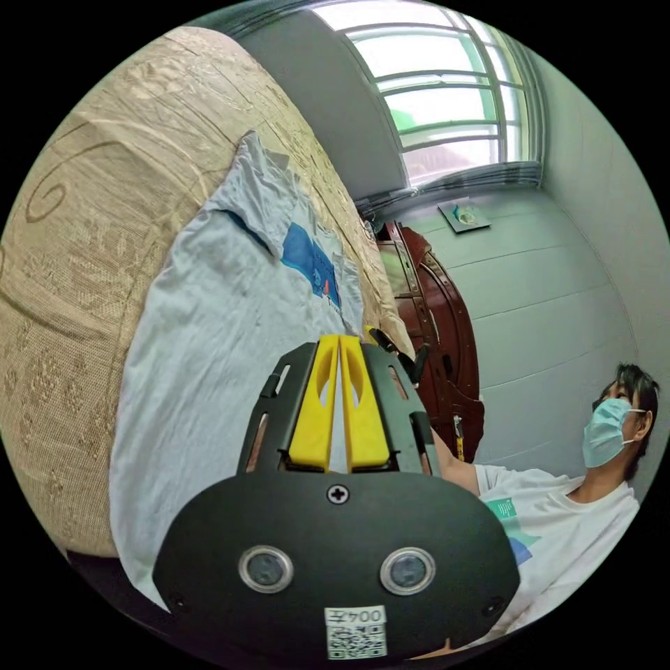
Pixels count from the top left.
Given the spot at <412, 323> and the spot at <211, 421>, return the one farther from the camera. Answer: I'd go with the spot at <412, 323>.
From where this photo was taken, how far away is the spot at <225, 252>, in metres? Answer: That's 0.36 m.
Could you estimate how far the spot at <364, 187> is from the camera, in metres? Answer: The depth is 3.44 m.
